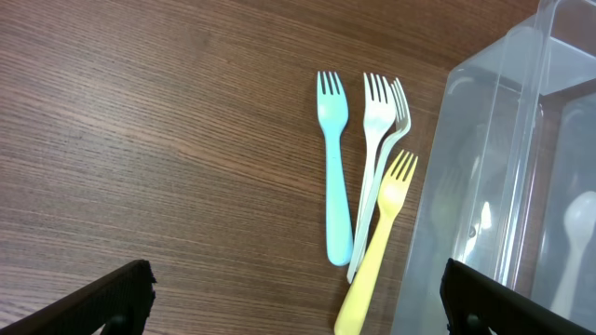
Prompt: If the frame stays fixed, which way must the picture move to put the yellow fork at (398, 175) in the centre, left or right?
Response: Left

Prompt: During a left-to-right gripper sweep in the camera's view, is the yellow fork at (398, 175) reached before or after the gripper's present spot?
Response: After

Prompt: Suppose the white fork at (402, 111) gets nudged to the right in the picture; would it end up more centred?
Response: No

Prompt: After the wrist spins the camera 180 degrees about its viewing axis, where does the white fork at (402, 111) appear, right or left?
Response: Left

